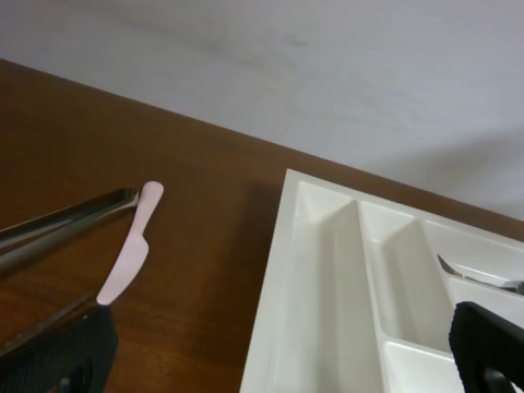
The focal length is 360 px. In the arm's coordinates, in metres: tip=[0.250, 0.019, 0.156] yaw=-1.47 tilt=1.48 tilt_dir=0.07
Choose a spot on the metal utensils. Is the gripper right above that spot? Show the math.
Metal utensils: at (35, 230)
Where the gripper would land: below the image
Error right in the image: about -0.179 m
Error up in the image: about 0.184 m
Image right, in the arm's axes = (cos(yaw), sin(yaw)) = (cos(-1.47), sin(-1.47)) = (0.101, -0.995)
Image up, in the arm's axes = (-sin(yaw), cos(yaw)) = (0.995, 0.101)
Move = error right * image right + error up * image up = -0.179 * (0.101, -0.995) + 0.184 * (0.995, 0.101) = (0.165, 0.197) m
Goal = tip + move = (0.250, 0.019) + (0.165, 0.197) = (0.415, 0.216) m
Length of the move = sqrt(0.165^2 + 0.197^2) = 0.257 m
Lined up (within 0.02 m)? 0.257 >= 0.02, so no
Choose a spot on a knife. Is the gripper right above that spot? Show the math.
Knife: at (130, 257)
Where the gripper would land: below the image
Error right in the image: about -0.095 m
Error up in the image: about 0.177 m
Image right, in the arm's axes = (cos(yaw), sin(yaw)) = (cos(-1.47), sin(-1.47)) = (0.101, -0.995)
Image up, in the arm's axes = (-sin(yaw), cos(yaw)) = (0.995, 0.101)
Move = error right * image right + error up * image up = -0.095 * (0.101, -0.995) + 0.177 * (0.995, 0.101) = (0.167, 0.112) m
Goal = tip + move = (0.250, 0.019) + (0.167, 0.112) = (0.417, 0.131) m
Length of the move = sqrt(0.167^2 + 0.112^2) = 0.201 m
Lined up (within 0.02 m)? 0.201 >= 0.02, so no
